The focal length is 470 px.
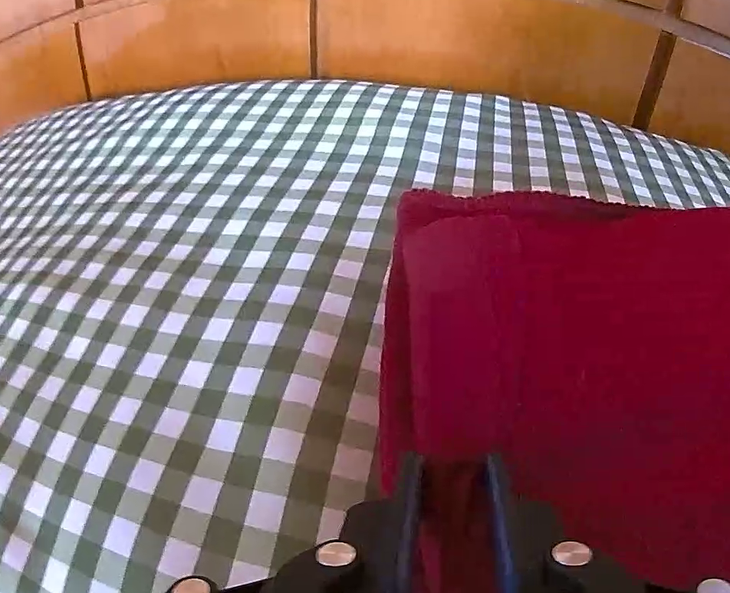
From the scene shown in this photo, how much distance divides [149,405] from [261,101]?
344mm

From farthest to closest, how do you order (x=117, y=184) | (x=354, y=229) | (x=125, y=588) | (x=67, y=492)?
(x=117, y=184) > (x=354, y=229) > (x=67, y=492) > (x=125, y=588)

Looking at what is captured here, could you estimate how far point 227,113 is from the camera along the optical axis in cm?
43.2

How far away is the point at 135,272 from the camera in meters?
0.274

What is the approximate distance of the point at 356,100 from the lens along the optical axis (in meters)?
0.436

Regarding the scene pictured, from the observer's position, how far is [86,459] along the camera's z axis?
18.4 cm

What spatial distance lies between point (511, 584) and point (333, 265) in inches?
8.52

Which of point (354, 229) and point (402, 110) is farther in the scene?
point (402, 110)

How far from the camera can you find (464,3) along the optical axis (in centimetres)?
44.0

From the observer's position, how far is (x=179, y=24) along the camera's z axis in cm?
52.6

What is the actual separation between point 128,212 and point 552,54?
0.443 metres

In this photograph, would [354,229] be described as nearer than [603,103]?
Yes

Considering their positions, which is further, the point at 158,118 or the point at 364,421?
the point at 158,118

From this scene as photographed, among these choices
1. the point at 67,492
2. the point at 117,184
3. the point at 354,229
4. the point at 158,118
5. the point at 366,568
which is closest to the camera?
the point at 366,568

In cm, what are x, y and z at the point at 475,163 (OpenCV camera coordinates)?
(8.2, -10.4, 34.9)

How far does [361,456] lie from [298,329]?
0.076 metres

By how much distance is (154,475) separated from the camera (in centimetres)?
17.9

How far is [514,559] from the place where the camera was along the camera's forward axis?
7.2 cm

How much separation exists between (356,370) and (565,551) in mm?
152

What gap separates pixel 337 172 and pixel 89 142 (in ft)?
0.991

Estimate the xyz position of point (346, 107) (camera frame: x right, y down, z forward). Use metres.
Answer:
(-0.023, -0.178, 0.426)

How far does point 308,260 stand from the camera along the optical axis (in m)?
0.273

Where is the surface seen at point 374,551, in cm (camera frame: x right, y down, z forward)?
(0.0, 4.5, 7.7)
